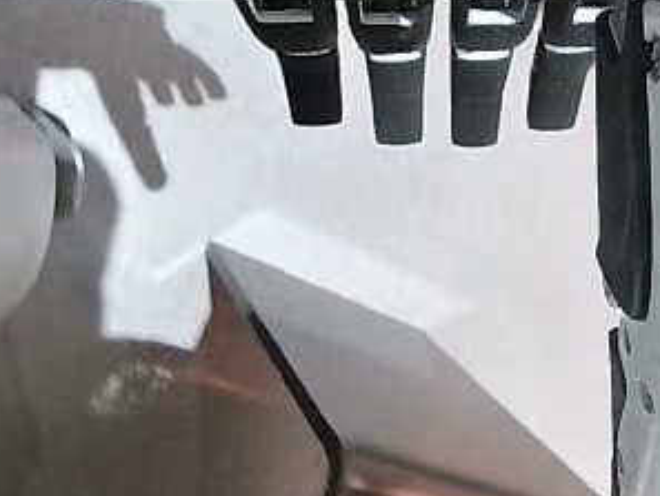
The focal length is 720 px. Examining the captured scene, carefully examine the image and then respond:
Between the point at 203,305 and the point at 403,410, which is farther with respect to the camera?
the point at 203,305

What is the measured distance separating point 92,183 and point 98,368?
162mm

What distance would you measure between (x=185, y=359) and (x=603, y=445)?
0.61m

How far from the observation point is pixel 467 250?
848 millimetres

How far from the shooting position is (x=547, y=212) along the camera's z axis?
0.89m

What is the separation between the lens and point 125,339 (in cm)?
69.4

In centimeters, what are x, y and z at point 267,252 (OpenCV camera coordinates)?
(-6.0, 0.4, 74.2)

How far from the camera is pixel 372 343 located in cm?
65.4

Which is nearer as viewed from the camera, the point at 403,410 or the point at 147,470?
the point at 403,410

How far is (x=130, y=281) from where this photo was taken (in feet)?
2.26

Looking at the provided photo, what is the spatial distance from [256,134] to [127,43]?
0.455 feet

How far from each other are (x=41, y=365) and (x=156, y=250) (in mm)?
131

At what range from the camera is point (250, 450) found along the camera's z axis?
0.76 metres

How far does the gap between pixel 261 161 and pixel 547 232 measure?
0.39m

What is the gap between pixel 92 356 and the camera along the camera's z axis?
68.5 centimetres

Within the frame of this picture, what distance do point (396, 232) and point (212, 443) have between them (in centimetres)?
28.0

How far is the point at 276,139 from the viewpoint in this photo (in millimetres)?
725

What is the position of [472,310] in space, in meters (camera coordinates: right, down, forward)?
(0.171, 0.076, 0.865)

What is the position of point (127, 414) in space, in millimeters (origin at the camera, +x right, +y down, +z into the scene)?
(-177, 148, 705)

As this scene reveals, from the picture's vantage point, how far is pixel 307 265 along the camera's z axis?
0.76 metres
